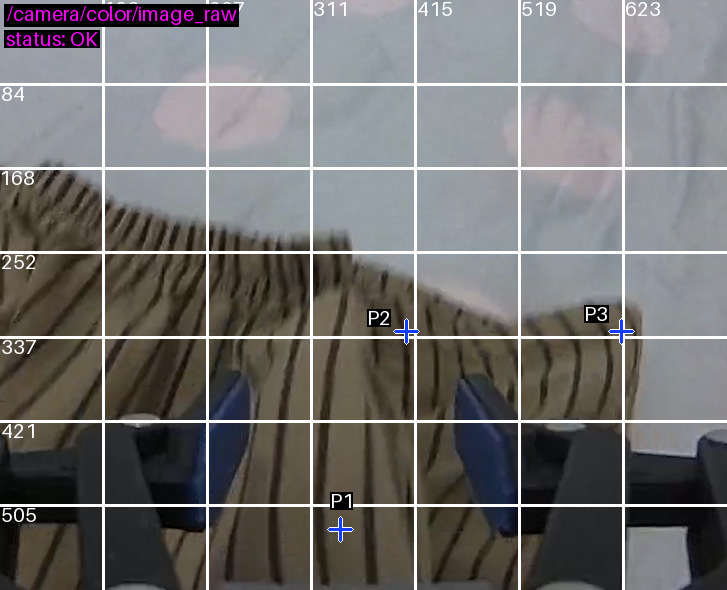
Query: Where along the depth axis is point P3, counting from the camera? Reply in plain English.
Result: From the viewpoint of this photo, point P3 is 25.6 cm away.
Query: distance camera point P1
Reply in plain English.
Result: The depth of point P1 is 18.9 cm.
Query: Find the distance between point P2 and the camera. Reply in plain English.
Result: The distance from the camera to point P2 is 25.8 cm.
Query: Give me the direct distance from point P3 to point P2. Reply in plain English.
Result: The segment joining point P3 and point P2 has a length of 7.8 cm.
